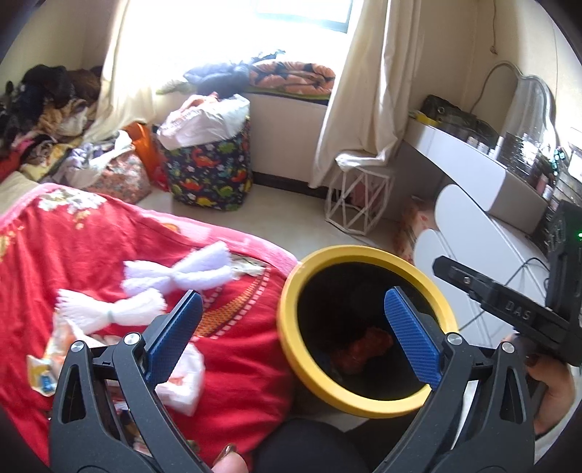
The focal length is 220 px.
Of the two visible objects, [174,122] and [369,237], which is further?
[369,237]

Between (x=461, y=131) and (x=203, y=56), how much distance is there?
1.840 m

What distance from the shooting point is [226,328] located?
0.234 m

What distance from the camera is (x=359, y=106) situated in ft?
3.419

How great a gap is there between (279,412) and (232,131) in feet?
3.641

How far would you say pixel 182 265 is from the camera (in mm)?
255

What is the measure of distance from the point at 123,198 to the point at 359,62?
5.061ft

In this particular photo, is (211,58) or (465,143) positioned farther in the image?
(211,58)

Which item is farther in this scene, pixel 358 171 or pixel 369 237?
pixel 369 237

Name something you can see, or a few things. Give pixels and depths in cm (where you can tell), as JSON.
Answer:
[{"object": "dinosaur-print laundry basket", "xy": [209, 171], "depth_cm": 106.3}, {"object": "red blanket", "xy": [91, 247]}, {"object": "desk", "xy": [473, 164], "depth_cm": 49.8}, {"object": "white-orange bag", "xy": [182, 378], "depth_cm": 13.6}, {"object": "white wire stool", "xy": [358, 204]}]

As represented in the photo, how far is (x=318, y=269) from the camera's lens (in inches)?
12.75

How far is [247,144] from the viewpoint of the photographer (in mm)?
1184

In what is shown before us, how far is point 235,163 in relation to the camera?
1122 millimetres

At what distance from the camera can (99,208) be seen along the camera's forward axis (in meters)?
0.326

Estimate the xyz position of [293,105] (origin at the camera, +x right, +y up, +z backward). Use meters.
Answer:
(0.015, 0.766, -1.213)

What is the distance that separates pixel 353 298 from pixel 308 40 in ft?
5.336

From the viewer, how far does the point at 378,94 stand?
916 mm

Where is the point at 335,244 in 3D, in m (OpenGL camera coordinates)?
(0.244, -0.068, -1.202)
